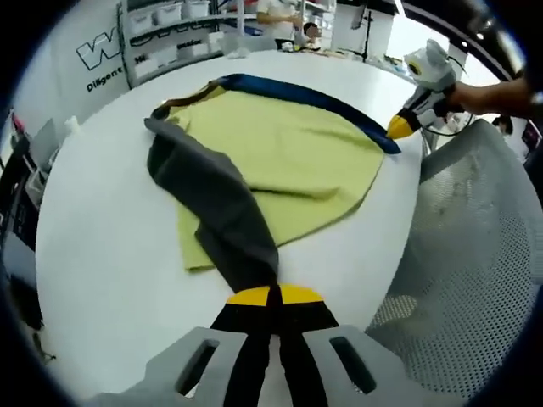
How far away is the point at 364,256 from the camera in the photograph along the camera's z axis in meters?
0.142

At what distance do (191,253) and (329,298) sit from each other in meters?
0.118

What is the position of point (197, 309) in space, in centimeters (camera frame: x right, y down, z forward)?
(-5.9, 8.2, 11.0)

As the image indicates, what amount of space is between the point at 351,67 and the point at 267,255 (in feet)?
3.959

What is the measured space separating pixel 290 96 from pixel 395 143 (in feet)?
0.708

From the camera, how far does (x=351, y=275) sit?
132 mm

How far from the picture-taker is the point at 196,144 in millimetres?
194

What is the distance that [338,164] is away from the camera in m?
0.208

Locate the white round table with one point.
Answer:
(102, 254)

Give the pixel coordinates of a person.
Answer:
(280, 13)

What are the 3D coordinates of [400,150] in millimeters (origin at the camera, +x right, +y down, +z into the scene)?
(207, -86, 236)

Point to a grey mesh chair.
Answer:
(475, 237)

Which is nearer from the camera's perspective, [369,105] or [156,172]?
[156,172]

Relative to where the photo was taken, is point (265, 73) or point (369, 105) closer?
point (369, 105)

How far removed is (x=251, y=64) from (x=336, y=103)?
596 millimetres

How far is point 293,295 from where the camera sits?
0.089m

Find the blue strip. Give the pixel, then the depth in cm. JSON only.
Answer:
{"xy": [305, 93], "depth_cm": 30.0}

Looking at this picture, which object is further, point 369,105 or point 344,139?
point 369,105

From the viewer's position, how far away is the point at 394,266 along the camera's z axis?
135 millimetres

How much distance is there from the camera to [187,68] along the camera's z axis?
69.0cm

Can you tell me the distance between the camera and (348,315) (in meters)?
0.112

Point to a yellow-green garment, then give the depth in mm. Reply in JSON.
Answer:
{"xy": [288, 161], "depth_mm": 206}
